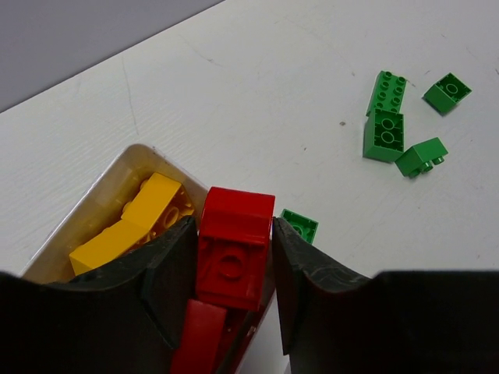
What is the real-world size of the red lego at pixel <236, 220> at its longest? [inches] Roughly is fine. 2 in end to end.
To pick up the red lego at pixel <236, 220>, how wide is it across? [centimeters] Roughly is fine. My estimate is 3 cm.
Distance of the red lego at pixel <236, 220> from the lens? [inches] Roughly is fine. About 5 in from the camera.
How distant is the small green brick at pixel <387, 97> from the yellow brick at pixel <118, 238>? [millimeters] 313 mm or so.
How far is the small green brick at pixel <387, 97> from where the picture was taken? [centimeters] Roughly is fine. Its depth is about 33 cm.
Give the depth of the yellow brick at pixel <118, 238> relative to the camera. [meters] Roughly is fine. Approximately 0.15 m.
